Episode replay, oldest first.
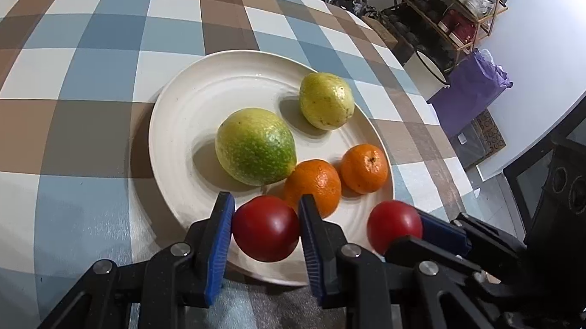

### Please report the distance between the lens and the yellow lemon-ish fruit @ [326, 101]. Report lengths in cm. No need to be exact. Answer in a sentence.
From the viewpoint of this photo, the yellow lemon-ish fruit @ [326, 101] is 21 cm away.

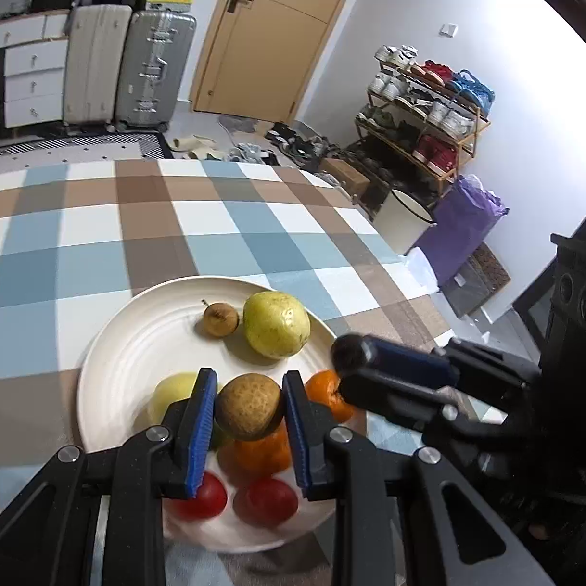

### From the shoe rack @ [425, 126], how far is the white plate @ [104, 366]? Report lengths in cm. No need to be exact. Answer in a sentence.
As the crow flies, the shoe rack @ [425, 126] to the white plate @ [104, 366] is 172 cm.

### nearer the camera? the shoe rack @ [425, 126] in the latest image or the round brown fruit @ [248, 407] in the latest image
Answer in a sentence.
For the shoe rack @ [425, 126] in the latest image versus the round brown fruit @ [248, 407] in the latest image, closer to the camera is the round brown fruit.

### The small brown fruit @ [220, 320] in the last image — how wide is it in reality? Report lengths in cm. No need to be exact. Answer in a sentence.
The real width of the small brown fruit @ [220, 320] in the last image is roughly 3 cm.

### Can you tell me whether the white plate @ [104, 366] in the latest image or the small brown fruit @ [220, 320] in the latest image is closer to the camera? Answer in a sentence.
When the white plate @ [104, 366] in the latest image and the small brown fruit @ [220, 320] in the latest image are compared by distance to the camera, the closer is the white plate.

